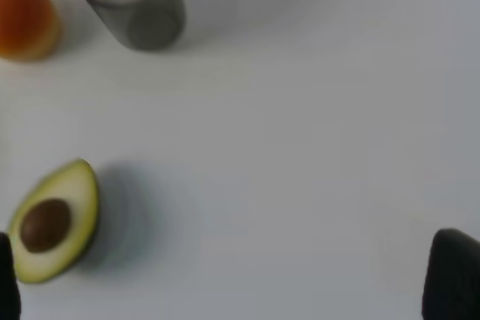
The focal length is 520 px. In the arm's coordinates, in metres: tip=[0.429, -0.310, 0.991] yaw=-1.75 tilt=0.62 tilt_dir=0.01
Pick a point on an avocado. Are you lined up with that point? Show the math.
Avocado: pixel (52, 228)
Spot straight below the gripper: (255, 234)
Error right in the image ≈ -0.134 m
Error up in the image ≈ 0.005 m
Image right, in the arm's axes = (cos(yaw), sin(yaw)) = (cos(-1.75), sin(-1.75)) = (-0.178, -0.984)
Image up, in the arm's axes = (-sin(yaw), cos(yaw)) = (0.984, -0.178)
Move = error right × image right + error up × image up = -0.134 × (-0.178, -0.984) + 0.005 × (0.984, -0.178) = (0.029, 0.131) m
New position = tip + move = (0.429, -0.310) + (0.029, 0.131) = (0.458, -0.179) m
Length of the move = √(0.029² + 0.131²) = 0.134 m
Lined up (within 0.02 m)? 0.134 ≥ 0.02, so no
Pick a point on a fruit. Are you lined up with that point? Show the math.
Fruit: pixel (15, 21)
Spot straight below the gripper: (255, 234)
Error right in the image ≈ -0.175 m
Error up in the image ≈ 0.158 m
Image right, in the arm's axes = (cos(yaw), sin(yaw)) = (cos(-1.75), sin(-1.75)) = (-0.178, -0.984)
Image up, in the arm's axes = (-sin(yaw), cos(yaw)) = (0.984, -0.178)
Move = error right × image right + error up × image up = -0.175 × (-0.178, -0.984) + 0.158 × (0.984, -0.178) = (0.187, 0.144) m
New position = tip + move = (0.429, -0.310) + (0.187, 0.144) = (0.616, -0.166) m
Length of the move = √(0.187² + 0.144²) = 0.236 m
Lined up (within 0.02 m)? 0.236 ≥ 0.02, so no
